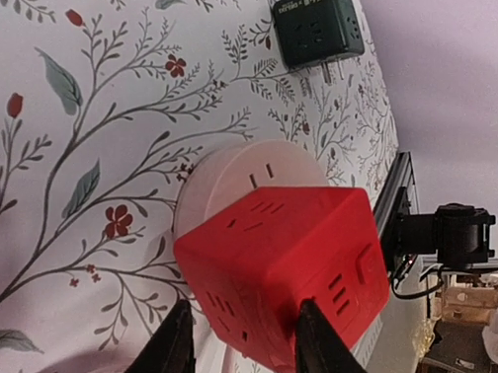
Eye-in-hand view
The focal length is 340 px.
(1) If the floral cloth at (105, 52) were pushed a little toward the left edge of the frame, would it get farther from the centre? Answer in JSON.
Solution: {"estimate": "yes"}
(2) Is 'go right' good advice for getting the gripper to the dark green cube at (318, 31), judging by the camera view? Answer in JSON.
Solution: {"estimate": "yes"}
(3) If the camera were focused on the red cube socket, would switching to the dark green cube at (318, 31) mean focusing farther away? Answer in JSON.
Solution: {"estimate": "yes"}
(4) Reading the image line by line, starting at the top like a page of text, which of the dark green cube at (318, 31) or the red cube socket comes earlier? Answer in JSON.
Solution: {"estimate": "the dark green cube"}
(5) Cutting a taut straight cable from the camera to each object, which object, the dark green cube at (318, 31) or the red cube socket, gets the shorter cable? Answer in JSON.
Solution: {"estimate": "the red cube socket"}
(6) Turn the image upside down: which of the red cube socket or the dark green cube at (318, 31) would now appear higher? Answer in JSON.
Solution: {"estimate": "the red cube socket"}
